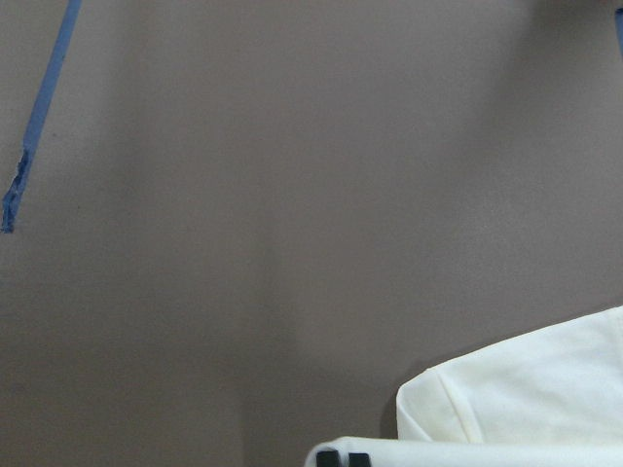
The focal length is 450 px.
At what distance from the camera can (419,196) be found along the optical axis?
27.4cm

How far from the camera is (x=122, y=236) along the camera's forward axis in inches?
10.19

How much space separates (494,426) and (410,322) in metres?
0.065

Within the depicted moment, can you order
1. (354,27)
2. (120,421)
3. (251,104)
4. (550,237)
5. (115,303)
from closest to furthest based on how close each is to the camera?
(120,421)
(115,303)
(550,237)
(251,104)
(354,27)

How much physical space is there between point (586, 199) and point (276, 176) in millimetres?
190

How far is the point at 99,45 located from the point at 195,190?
13.3cm

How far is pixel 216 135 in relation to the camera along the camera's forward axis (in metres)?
0.285

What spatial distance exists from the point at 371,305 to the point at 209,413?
101 mm

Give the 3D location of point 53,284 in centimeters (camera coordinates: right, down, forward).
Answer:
(-14.2, 2.6, 24.7)

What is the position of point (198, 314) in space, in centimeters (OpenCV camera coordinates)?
(-6.1, 4.2, 24.4)

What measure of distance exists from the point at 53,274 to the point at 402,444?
201mm

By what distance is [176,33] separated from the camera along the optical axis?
0.315m

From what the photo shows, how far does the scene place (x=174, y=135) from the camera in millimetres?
284

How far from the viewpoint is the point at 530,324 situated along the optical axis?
0.811 feet

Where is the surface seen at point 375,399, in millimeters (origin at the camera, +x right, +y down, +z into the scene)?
(32, 83, 231)

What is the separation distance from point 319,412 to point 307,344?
3.4cm

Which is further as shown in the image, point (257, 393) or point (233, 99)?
point (233, 99)

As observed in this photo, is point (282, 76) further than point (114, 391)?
Yes

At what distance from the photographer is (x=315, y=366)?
23.6 centimetres

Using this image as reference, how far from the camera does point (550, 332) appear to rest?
245 mm

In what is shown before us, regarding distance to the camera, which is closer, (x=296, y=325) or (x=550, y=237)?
(x=296, y=325)

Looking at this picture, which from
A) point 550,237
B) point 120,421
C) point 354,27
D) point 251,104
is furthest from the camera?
point 354,27

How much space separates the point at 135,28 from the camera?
31.5 cm
